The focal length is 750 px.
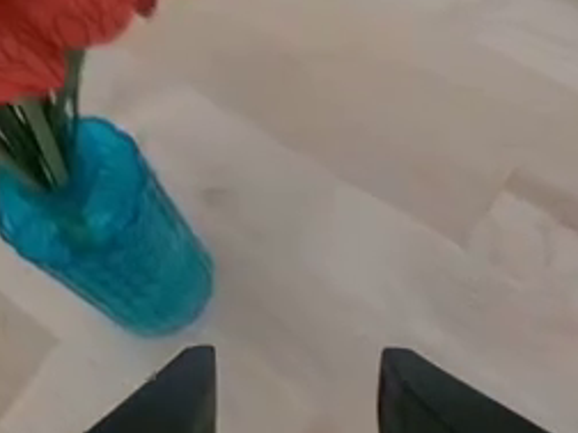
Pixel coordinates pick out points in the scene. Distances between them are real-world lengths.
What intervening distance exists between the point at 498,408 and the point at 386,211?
0.263m

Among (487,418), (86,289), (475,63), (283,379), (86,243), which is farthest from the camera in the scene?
(475,63)

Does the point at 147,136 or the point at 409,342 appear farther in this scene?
the point at 147,136

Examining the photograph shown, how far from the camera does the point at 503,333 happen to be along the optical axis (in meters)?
0.322

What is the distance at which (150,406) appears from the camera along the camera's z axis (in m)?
0.080

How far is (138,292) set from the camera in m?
0.275

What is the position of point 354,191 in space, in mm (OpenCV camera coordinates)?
(30, -11, 350)

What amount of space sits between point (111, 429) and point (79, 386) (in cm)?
27.3

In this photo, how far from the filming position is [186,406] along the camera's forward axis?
81mm

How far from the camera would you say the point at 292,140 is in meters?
0.363

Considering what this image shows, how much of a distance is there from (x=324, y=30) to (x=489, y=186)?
11.5 centimetres

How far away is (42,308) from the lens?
343mm

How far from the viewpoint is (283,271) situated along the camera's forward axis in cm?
34.0

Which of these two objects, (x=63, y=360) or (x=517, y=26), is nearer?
(x=63, y=360)

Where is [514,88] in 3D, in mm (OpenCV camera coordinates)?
(106, -60, 361)

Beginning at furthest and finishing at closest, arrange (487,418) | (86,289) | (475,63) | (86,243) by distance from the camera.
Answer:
(475,63), (86,289), (86,243), (487,418)

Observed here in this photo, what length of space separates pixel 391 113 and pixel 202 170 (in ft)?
0.311

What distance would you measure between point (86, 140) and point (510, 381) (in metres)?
0.201

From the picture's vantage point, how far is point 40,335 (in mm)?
339

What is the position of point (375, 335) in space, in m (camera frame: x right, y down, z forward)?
(0.037, 0.053, 0.326)

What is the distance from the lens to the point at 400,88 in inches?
14.44

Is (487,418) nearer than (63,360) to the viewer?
Yes

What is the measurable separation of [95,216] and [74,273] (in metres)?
0.027
